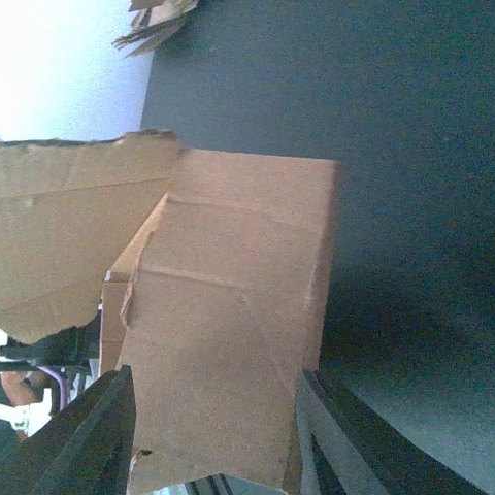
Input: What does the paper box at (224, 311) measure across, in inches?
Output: 2.3
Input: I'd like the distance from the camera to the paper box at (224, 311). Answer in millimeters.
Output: 118
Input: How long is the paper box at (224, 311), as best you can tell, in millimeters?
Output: 98
